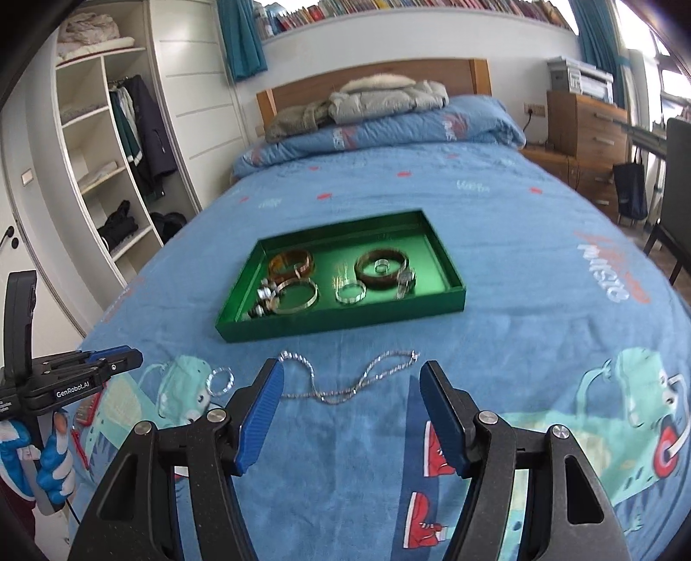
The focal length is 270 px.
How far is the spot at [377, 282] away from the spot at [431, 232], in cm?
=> approximately 12.4 centimeters
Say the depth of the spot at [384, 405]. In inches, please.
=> approximately 8.7 inches
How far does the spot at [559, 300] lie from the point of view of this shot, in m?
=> approximately 0.257 meters
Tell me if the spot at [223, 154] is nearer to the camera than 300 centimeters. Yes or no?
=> yes
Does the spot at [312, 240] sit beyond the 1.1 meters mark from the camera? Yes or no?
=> no
